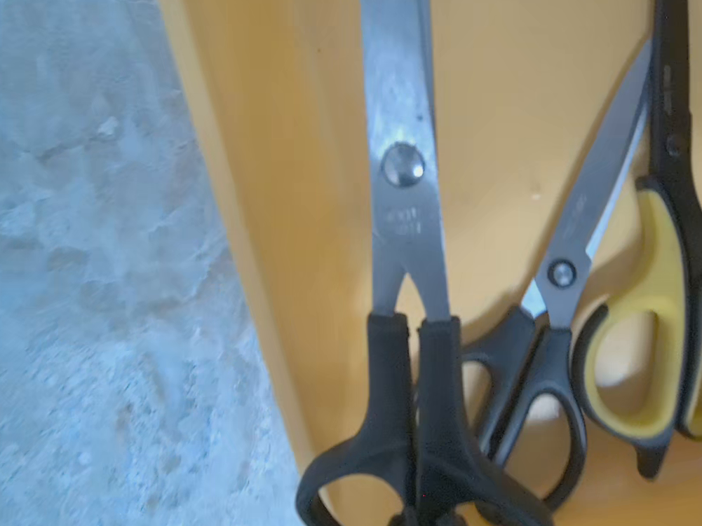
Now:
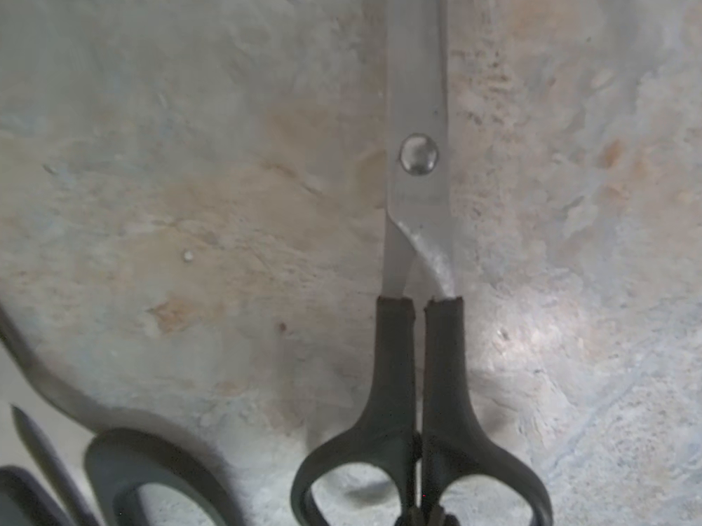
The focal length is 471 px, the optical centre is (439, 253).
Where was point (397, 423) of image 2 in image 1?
moved
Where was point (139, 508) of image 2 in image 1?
out of view
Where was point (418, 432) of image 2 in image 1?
on the gripper
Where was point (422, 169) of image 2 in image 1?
moved
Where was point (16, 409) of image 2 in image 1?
out of view
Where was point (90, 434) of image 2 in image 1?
out of view
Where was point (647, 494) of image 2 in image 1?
out of view
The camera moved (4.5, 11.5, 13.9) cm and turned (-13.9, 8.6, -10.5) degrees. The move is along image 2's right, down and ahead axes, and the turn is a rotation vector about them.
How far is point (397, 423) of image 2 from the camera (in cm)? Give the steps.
Match in image 1: it moved, so can't triangulate
Depth ~ 8.4 cm
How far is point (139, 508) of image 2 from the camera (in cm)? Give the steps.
Match in image 1: out of view, so can't triangulate
Depth ~ 10.1 cm
